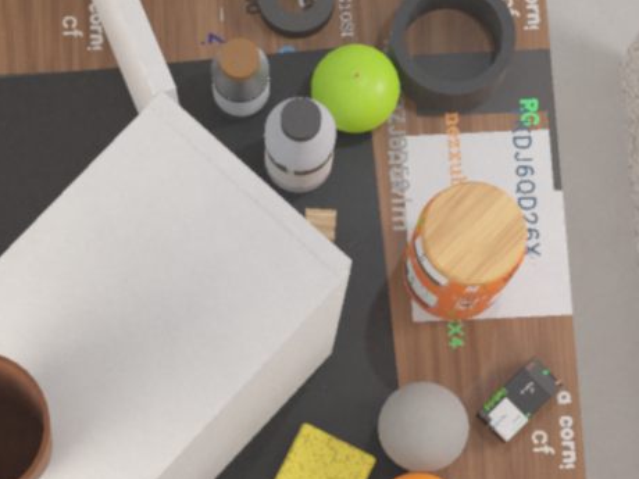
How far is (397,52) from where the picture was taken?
53.34 inches

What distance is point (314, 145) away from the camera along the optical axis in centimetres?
128.4

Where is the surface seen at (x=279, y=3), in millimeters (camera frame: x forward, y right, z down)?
(1411, -32, -190)

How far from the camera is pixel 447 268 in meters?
1.222

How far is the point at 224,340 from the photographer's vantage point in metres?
1.026

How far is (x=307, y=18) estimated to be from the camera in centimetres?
138.9

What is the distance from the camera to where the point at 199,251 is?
103.7cm

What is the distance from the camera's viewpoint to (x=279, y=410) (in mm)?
1340

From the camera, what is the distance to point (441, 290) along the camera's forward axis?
1.262 metres

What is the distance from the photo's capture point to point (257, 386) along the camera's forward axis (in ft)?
3.578

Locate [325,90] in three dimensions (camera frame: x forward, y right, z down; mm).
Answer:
(1339, 5, -113)

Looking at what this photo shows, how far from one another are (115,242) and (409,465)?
35.5cm

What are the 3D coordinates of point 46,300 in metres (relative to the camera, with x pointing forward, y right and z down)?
(1.028, -0.161, 0.036)
